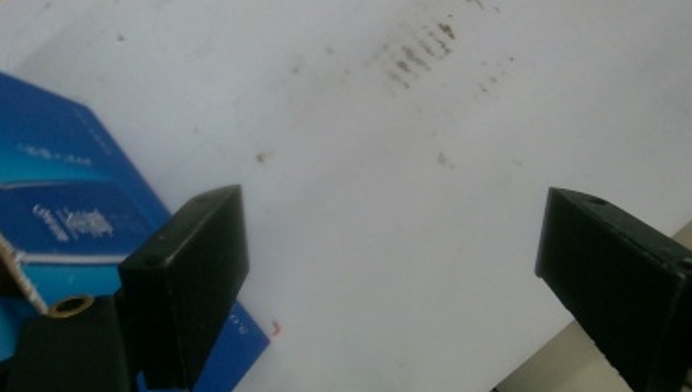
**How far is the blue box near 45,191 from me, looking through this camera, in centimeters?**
21.0 centimeters.

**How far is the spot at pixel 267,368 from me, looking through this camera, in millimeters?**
I'd estimate 320 millimeters.

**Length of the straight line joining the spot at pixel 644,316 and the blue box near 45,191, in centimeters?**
That's roughly 25.1 centimeters.

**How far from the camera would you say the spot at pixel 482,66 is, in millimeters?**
Depth: 320 millimeters.

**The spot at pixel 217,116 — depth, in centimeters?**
Approximately 32.9 centimeters.

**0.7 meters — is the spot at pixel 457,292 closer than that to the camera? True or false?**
true

